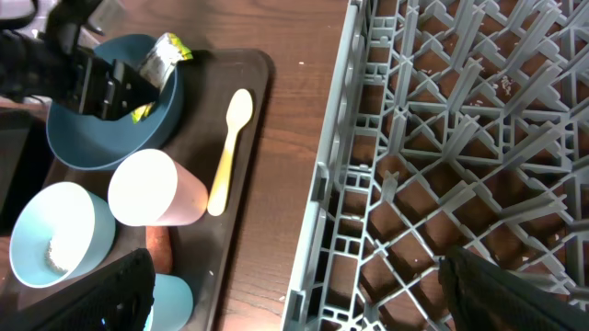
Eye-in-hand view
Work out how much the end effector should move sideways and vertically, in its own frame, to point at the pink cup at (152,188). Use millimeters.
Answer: Left 135 mm / down 68 mm.
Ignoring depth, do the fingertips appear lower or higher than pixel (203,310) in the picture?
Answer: Higher.
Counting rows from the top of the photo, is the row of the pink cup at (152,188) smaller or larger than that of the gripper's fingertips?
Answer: Smaller.
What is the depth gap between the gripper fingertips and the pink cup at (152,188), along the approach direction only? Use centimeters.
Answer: ~17.7 cm.
